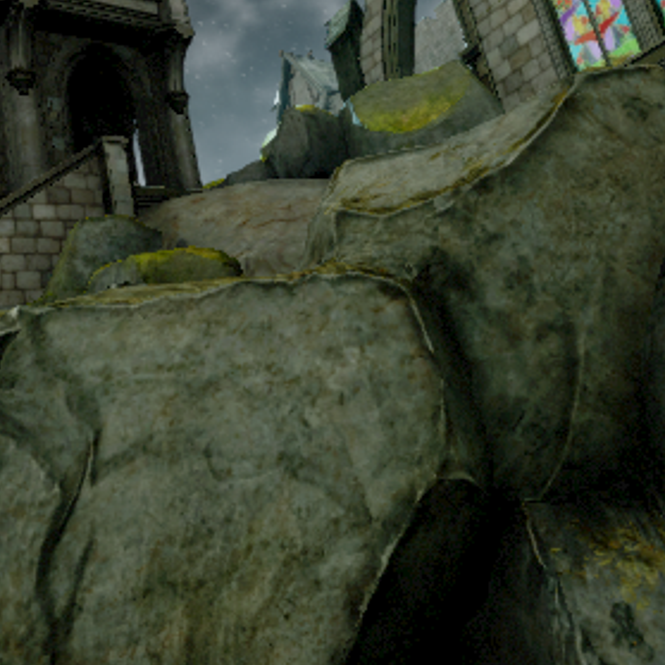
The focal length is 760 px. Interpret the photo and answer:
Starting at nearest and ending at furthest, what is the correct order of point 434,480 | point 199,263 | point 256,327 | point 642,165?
point 434,480, point 256,327, point 642,165, point 199,263

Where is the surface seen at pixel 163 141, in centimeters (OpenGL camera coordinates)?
(-426, 496, -1958)

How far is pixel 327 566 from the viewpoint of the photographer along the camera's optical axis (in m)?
2.84

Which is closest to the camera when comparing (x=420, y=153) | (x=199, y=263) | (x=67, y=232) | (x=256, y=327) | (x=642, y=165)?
(x=256, y=327)

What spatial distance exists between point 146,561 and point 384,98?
48.5 feet

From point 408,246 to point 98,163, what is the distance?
13.7 m

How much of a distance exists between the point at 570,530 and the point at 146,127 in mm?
18621

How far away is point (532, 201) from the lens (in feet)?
10.6

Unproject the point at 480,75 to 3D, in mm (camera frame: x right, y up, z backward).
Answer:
(3673, 6394, -17913)

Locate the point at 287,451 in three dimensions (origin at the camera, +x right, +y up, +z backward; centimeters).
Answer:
(-15, -42, -294)

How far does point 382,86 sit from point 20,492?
49.1 feet

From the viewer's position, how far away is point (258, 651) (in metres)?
2.83

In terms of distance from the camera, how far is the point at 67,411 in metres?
3.12

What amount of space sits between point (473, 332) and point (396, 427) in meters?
0.60

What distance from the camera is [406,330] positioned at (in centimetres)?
298

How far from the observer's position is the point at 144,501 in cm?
300

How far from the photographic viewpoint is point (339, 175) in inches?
146

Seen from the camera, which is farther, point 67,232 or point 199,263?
point 67,232

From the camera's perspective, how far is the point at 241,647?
284 cm

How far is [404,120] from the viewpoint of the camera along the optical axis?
15627mm

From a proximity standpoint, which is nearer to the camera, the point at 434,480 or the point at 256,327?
the point at 434,480

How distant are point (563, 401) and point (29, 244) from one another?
13139 millimetres

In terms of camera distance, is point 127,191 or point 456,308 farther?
point 127,191
